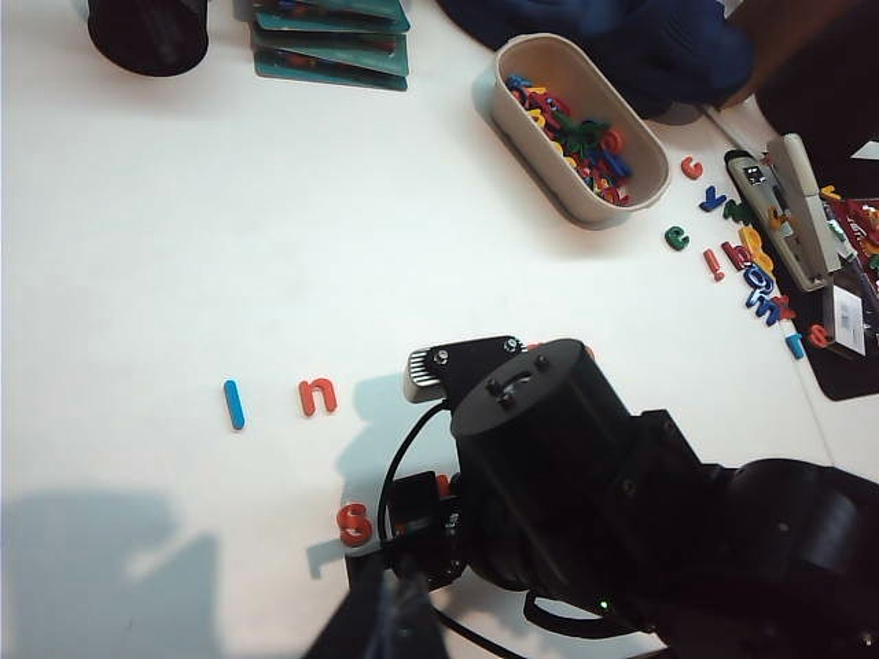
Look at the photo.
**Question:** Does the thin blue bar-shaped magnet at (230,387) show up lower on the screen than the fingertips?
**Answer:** No.

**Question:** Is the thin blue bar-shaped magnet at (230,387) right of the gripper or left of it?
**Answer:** Pretty sure it's left.

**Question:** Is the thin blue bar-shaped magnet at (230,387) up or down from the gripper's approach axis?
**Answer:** Shift down.

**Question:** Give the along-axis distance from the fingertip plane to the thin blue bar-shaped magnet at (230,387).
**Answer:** 0.266 m or so.

